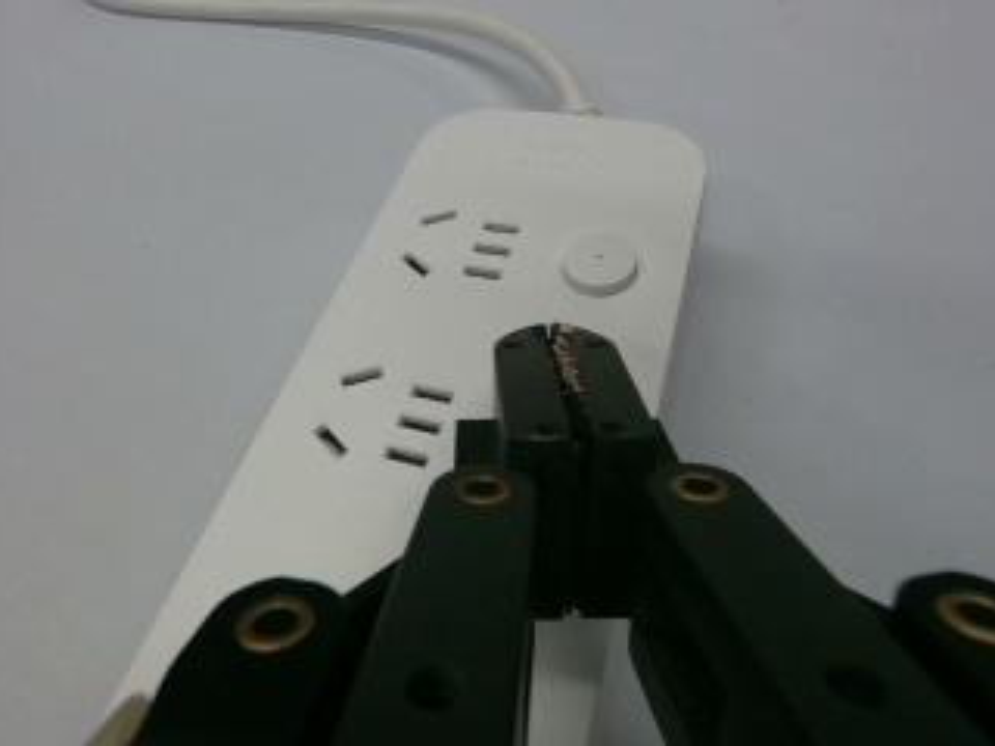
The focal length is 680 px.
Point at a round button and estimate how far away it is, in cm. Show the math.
Pixel: (598, 265)
Endpoints: (564, 265), (635, 265)
Size in the image = 635 - 564 = 71 px
Physical size ≈ 1.3 cm
Distance = focal length · physical size / size in the image = 680 · 1.3 / 71 = 12.5 cm
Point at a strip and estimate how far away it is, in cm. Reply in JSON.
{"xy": [455, 293], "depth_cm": 13.2}
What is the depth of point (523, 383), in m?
0.09
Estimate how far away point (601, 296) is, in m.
0.13
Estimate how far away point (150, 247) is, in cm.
20.0
